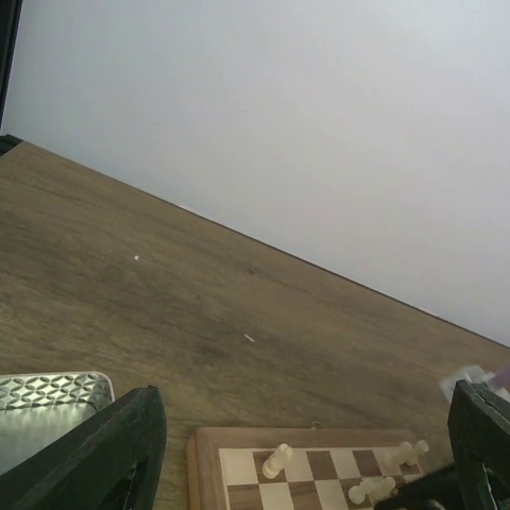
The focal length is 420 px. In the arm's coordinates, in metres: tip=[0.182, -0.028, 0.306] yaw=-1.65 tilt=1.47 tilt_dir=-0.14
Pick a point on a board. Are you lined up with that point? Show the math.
Board: pixel (330, 461)
Spot straight below the gripper: below the picture
Offset right in the picture: about 0.180 m
Offset up in the picture: about 0.194 m
Picture right, in the arm's axes = (cos(yaw), sin(yaw)) = (cos(-1.65), sin(-1.65)) = (-0.079, -0.997)
Picture up, in the arm's axes = (-sin(yaw), cos(yaw)) = (0.997, -0.079)
Move = offset right * picture right + offset up * picture up = 0.180 * (-0.079, -0.997) + 0.194 * (0.997, -0.079) = (0.179, -0.195) m
Goal = tip + move = (0.182, -0.028) + (0.179, -0.195) = (0.361, -0.223) m
Length of the move = sqrt(0.179^2 + (-0.195)^2) = 0.265 m
Lined up (within 0.02 m)? 0.265 >= 0.02, so no
